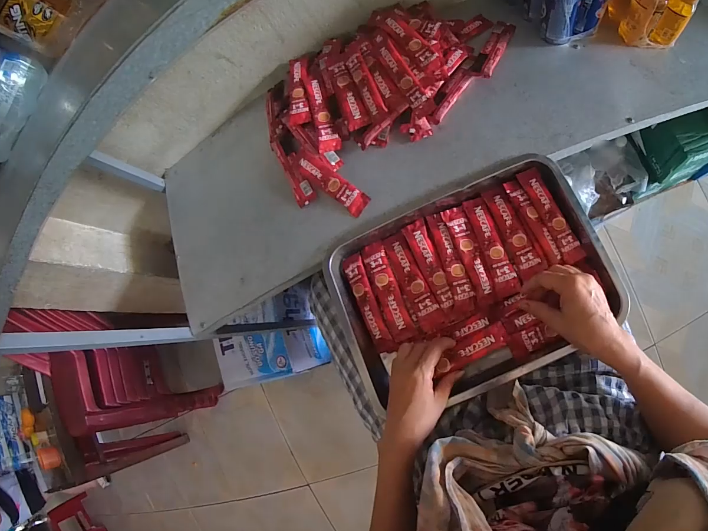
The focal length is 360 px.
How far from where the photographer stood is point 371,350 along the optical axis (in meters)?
0.481

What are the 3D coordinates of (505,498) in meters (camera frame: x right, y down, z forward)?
(0.124, 0.212, 0.256)

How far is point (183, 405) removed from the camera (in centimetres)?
100.9

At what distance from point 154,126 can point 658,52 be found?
2.912 ft

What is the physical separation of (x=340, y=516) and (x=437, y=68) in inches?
49.17

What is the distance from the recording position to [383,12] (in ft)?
1.532

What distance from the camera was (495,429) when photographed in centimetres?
37.2

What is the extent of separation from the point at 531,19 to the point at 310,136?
1.311ft

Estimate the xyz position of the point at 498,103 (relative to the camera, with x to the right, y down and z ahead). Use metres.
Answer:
(0.199, -0.246, 0.468)

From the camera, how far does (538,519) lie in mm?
205

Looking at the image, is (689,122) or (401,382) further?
(689,122)

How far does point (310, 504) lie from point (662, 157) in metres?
1.468

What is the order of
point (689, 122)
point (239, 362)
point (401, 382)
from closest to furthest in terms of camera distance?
point (401, 382), point (689, 122), point (239, 362)

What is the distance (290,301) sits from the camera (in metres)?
0.966

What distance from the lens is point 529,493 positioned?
0.245 meters

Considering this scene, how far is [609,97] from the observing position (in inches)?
15.99

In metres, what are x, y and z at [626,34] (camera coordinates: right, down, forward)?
(0.400, -0.400, 0.373)

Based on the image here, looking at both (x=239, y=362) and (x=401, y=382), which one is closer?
(x=401, y=382)

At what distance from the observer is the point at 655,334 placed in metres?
0.749

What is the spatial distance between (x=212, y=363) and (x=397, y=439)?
4.094ft

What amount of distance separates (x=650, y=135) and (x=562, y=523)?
0.845 metres

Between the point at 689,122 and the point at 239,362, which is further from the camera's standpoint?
the point at 239,362

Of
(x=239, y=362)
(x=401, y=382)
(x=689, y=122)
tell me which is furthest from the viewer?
(x=239, y=362)
